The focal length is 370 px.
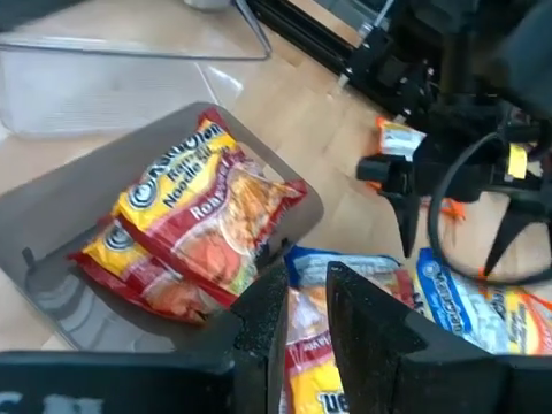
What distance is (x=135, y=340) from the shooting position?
0.267 meters

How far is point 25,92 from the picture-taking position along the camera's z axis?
13.46 inches

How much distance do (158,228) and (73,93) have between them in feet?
0.712

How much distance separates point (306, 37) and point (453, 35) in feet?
1.090

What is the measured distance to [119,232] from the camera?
0.262 metres

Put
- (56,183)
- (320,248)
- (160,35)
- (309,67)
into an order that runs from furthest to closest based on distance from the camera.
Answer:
(309,67) → (160,35) → (320,248) → (56,183)

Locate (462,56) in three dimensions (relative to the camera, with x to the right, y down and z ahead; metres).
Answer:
(0.141, -0.113, 0.282)

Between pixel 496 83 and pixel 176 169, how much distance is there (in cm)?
21.7

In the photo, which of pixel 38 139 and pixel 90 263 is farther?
pixel 38 139

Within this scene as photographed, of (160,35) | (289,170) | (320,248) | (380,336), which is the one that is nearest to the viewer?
(380,336)

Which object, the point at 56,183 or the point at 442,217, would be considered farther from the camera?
the point at 442,217

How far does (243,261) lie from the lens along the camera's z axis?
10.07 inches

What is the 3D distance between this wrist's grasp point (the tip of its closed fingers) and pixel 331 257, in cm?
23.8

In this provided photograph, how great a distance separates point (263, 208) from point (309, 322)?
92 millimetres

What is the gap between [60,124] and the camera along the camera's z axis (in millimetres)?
340

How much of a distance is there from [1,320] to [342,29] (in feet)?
2.159

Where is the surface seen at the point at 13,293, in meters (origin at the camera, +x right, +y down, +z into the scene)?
(-0.182, 0.060, 0.251)

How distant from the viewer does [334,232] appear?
407mm

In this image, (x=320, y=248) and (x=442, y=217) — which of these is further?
(x=442, y=217)

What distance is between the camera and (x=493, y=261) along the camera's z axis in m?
0.333

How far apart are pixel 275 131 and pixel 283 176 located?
161mm

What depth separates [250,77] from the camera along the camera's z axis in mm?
495

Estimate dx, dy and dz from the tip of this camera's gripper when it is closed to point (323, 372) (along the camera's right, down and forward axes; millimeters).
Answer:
(24, 92, 142)

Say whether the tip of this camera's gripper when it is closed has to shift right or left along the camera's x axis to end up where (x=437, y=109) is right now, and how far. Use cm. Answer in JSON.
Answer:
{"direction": "right", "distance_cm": 12.5}

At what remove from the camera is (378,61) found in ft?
1.893

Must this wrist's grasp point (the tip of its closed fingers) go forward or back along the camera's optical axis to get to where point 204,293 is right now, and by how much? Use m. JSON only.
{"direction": "forward", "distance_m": 0.150}

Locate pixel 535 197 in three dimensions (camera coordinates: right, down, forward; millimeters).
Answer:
(199, -8, 286)
